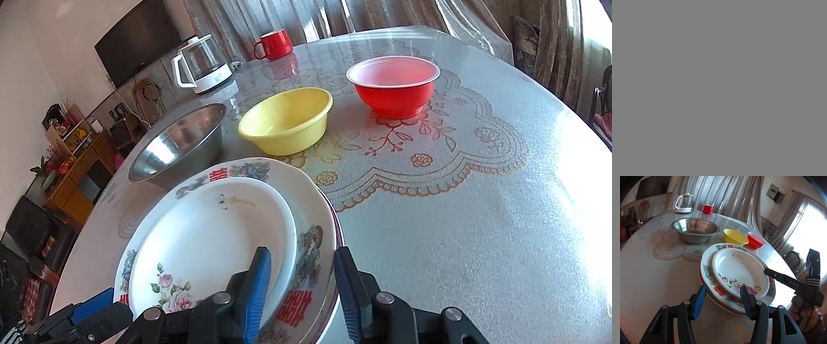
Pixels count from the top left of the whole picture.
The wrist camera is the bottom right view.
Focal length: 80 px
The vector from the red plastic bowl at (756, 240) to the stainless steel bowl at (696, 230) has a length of 11 inches.
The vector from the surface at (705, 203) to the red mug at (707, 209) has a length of 46 inches.
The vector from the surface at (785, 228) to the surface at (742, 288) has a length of 104 inches.
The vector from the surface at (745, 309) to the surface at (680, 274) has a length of 6 inches.
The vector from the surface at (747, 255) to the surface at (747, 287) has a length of 4 inches.
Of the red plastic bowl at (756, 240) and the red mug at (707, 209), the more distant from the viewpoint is the red mug.
